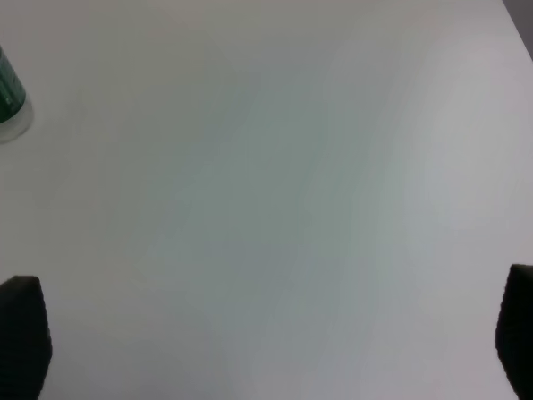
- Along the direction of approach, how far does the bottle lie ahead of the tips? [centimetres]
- around 26.0 centimetres
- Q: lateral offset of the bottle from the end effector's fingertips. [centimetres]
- 17.5 centimetres left
